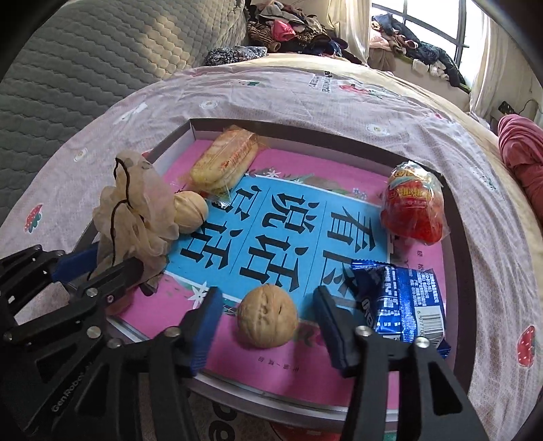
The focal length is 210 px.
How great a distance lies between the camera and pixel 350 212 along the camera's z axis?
0.165m

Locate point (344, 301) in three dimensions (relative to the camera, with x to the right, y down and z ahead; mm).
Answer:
(49, 42, 126)

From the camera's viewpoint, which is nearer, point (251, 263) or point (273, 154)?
point (251, 263)

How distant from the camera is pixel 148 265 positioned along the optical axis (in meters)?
0.124

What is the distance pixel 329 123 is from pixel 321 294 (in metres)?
0.233

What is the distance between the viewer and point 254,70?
458 mm

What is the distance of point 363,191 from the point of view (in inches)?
7.06

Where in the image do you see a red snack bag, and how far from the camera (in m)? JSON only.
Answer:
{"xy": [414, 204], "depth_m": 0.117}

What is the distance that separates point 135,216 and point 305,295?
0.387 feet

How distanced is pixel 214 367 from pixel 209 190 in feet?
0.426

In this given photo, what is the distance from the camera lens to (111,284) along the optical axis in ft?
0.310

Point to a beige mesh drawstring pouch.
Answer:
(136,207)

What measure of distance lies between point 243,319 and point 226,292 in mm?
32

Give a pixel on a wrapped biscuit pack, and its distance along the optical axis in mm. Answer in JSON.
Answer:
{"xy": [226, 159], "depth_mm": 168}

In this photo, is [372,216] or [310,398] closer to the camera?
[310,398]

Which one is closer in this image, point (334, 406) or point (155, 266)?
point (334, 406)

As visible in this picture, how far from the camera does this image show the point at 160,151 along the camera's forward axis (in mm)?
188

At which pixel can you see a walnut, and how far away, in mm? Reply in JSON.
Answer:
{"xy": [190, 212], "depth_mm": 141}

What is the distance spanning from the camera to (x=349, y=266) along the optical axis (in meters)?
0.139

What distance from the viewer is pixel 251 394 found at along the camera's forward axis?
0.092 m

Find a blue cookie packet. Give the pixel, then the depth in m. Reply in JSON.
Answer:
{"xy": [404, 302], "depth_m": 0.098}

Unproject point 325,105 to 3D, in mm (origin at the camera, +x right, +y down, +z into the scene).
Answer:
(91, -215, 283)
